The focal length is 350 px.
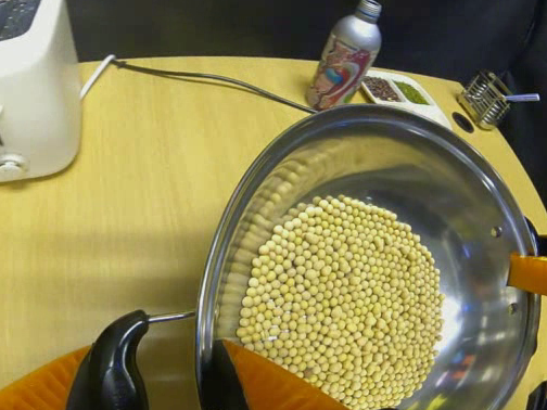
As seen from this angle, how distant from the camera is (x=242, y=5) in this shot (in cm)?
43.1

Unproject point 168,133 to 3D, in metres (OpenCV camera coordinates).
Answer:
(-0.100, -0.080, 0.320)

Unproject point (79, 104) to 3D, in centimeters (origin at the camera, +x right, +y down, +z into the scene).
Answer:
(-17.9, -11.2, 28.0)

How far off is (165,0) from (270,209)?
1.269 ft

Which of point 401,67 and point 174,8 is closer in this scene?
point 174,8

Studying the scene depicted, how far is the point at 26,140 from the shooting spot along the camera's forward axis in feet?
0.68

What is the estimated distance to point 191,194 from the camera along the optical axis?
0.29m

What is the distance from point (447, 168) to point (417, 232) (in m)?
0.06

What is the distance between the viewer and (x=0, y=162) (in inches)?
8.18

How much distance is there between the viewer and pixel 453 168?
0.21 metres

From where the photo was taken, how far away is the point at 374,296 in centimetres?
20.5

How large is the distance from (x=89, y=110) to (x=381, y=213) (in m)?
0.30

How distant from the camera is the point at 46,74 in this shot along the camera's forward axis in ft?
0.57

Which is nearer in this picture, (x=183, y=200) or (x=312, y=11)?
(x=183, y=200)

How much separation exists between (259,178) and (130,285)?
0.484 feet

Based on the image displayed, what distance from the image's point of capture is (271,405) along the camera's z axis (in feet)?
0.29

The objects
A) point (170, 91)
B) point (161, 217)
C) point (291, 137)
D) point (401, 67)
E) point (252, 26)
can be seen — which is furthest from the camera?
point (401, 67)
